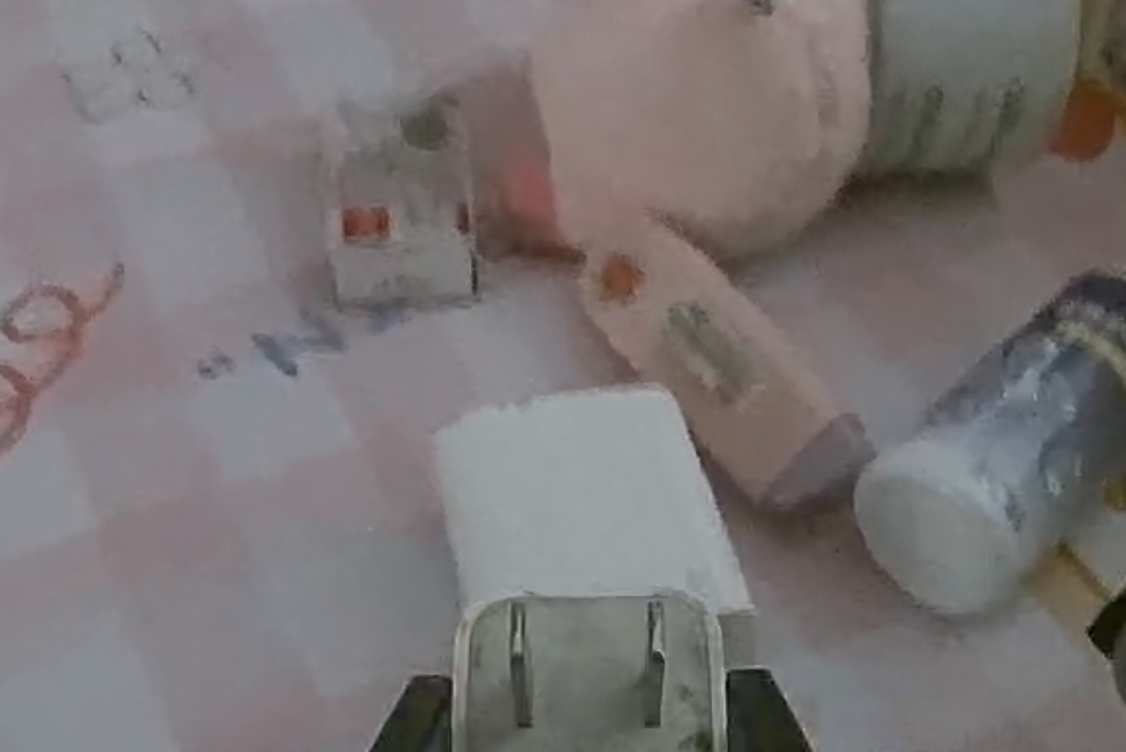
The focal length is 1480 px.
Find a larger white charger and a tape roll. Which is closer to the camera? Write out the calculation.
Larger white charger: pixel (590, 504), depth ≈ 24.1 cm
Tape roll: pixel (965, 0), depth ≈ 29.2 cm
Depths: 24.1 < 29.2
Answer: larger white charger
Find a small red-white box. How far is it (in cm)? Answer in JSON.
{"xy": [403, 208], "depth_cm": 31.0}
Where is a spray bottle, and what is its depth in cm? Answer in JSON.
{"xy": [1044, 445], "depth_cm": 24.6}
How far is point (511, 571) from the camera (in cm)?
23.2
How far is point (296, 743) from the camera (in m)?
0.236
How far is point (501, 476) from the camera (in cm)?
24.6
